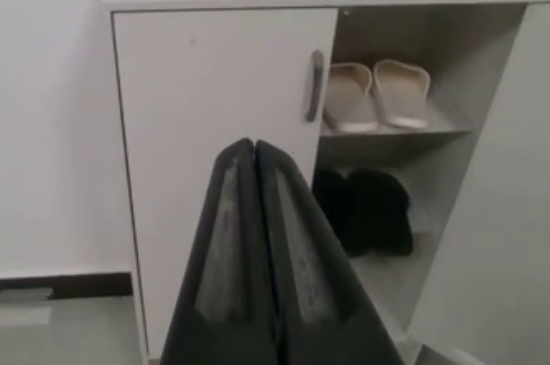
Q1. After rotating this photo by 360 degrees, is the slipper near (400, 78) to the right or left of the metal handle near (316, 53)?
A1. right

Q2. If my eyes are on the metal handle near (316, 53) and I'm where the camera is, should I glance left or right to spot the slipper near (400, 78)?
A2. right

